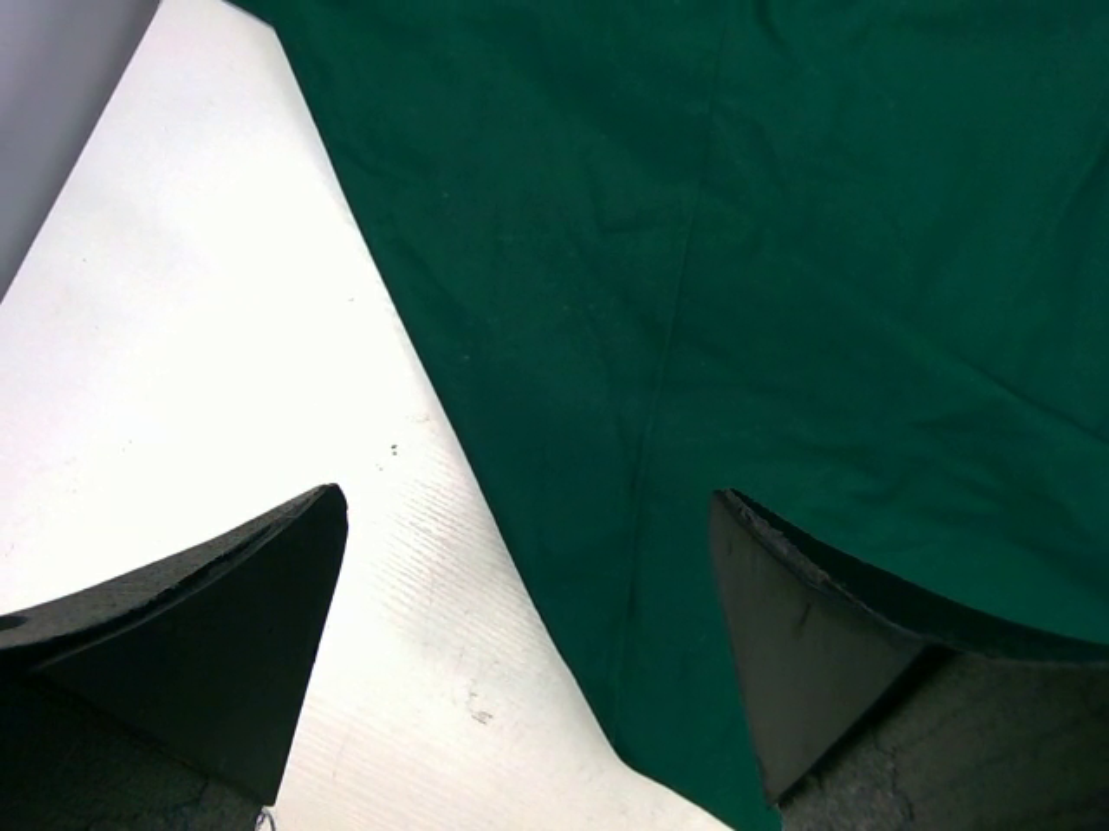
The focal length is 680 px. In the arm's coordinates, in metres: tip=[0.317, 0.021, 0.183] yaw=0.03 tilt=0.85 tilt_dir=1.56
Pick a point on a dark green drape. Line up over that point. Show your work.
Dark green drape: pixel (775, 250)
Going straight down, the gripper lands at: (525, 446)
Gap right in the picture ≈ 0.114 m
Gap up in the picture ≈ 0.092 m
Picture right, in the arm's axes = (cos(yaw), sin(yaw)) = (cos(0.03), sin(0.03)) = (1.000, 0.030)
Picture up, in the arm's axes = (-sin(yaw), cos(yaw)) = (-0.030, 1.000)
Move = gap right * picture right + gap up * picture up = 0.114 * (1.000, 0.030) + 0.092 * (-0.030, 1.000) = (0.111, 0.095) m
New position = tip + move = (0.317, 0.021) + (0.111, 0.095) = (0.428, 0.116) m
Distance to move = sqrt(0.111^2 + 0.095^2) = 0.146 m
Lined up before moving (within 0.02 m)? 0.146 >= 0.02, so no
